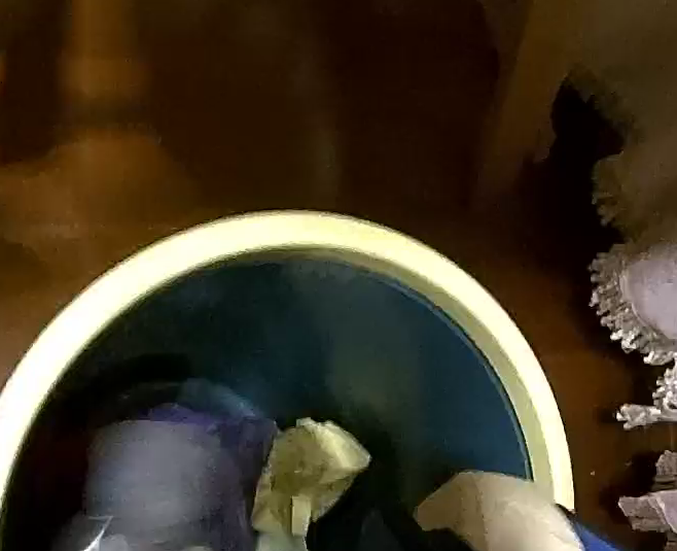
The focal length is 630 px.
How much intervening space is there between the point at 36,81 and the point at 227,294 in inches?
12.17

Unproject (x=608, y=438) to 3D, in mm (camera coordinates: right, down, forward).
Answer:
(287, 152, 600)

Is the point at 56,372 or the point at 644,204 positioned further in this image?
the point at 644,204

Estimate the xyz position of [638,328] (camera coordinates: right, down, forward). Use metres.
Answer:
(0.276, 0.038, 0.530)

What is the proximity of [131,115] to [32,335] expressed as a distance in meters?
0.187

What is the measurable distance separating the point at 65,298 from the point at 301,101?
0.262m

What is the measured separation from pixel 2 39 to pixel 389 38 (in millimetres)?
404

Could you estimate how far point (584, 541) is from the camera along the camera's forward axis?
18.4cm

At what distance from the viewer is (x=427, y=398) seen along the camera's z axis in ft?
0.959

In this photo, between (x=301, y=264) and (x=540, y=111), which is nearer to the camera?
(x=301, y=264)

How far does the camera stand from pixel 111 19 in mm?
477

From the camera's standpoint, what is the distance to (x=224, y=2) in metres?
0.531

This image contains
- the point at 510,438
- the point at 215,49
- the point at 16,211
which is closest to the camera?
the point at 510,438

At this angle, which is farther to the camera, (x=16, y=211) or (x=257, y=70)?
(x=257, y=70)

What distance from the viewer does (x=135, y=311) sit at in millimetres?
193

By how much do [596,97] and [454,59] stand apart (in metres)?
0.166

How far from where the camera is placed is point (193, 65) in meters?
0.498

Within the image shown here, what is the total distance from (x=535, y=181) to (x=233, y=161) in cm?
32.0

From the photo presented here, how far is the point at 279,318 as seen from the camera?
0.280 metres

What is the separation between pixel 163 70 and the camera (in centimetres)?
48.4

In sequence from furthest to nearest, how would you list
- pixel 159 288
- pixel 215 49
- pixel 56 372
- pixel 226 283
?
pixel 215 49, pixel 226 283, pixel 159 288, pixel 56 372

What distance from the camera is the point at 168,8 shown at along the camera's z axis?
0.503 metres

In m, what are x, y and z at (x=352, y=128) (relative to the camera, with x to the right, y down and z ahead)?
(0.016, -0.128, 0.551)
